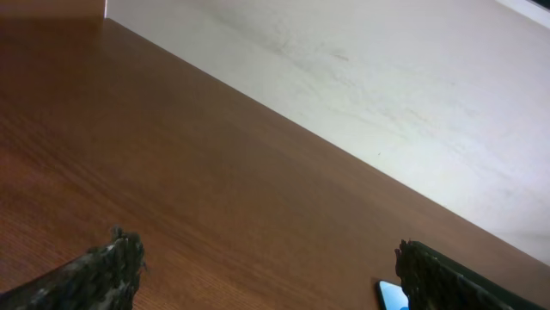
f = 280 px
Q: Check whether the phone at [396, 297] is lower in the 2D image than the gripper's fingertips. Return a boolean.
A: True.
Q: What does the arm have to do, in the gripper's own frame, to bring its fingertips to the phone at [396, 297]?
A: Go 14.8 cm to the right, 23.2 cm down and 15.8 cm forward.
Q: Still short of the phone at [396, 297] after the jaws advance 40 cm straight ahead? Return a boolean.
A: False
